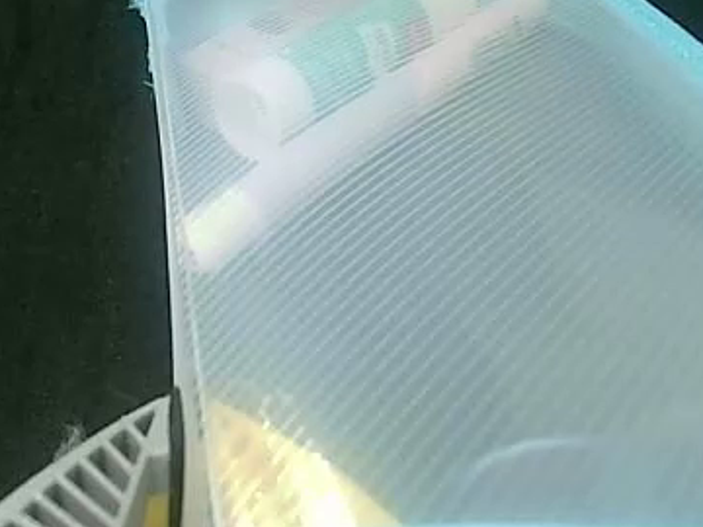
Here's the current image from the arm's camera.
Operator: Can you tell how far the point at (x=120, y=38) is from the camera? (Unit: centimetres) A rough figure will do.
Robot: about 25 cm
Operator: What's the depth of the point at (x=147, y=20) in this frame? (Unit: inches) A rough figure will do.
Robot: about 10 in
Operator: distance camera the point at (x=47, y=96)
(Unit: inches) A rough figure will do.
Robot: about 9 in
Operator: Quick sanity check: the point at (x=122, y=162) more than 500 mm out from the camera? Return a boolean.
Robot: false
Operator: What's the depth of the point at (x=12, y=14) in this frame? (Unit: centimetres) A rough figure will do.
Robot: about 24 cm
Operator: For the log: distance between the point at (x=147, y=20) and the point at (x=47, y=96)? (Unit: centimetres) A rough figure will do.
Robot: about 3 cm
